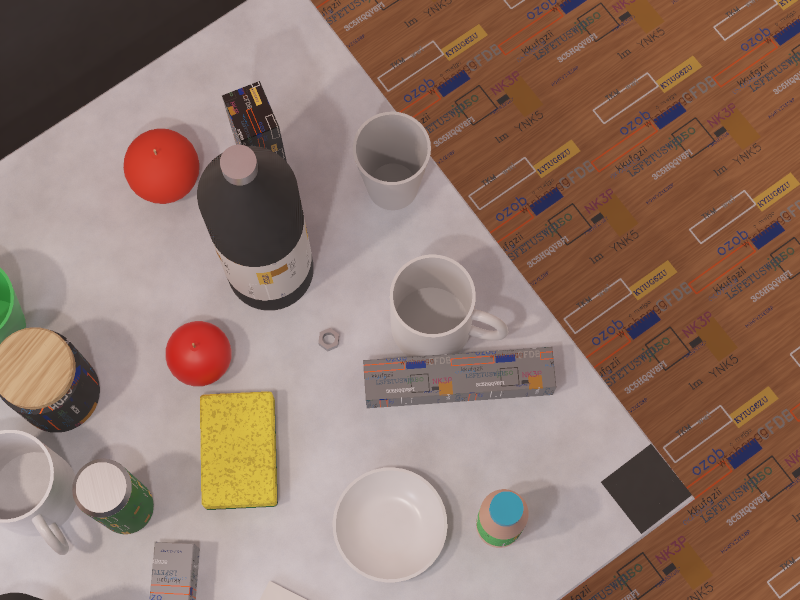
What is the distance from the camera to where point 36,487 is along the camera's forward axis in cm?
151.5

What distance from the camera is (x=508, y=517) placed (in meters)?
1.389

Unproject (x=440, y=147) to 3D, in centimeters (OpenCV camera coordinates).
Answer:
(6.1, -22.8, 233.3)

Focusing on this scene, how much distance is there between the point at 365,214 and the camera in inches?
62.64

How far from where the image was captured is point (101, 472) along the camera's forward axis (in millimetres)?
1388

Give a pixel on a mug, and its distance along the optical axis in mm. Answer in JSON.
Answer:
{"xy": [30, 488], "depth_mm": 1515}

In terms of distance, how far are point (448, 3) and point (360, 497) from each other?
3.629 feet

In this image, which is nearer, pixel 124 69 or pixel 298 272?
pixel 298 272

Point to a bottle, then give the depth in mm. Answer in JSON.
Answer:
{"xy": [257, 226], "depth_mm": 1329}

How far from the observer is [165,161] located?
1534 mm

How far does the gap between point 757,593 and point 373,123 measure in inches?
39.92

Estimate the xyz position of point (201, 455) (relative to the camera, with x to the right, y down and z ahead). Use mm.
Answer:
(-191, 149, 1498)

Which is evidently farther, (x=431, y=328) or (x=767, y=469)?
(x=767, y=469)

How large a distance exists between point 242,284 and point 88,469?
231 mm

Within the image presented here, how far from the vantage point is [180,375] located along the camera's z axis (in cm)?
150.3

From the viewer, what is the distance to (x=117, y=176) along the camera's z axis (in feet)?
5.259

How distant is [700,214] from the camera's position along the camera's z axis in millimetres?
2304

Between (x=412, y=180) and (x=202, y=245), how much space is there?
0.240 meters
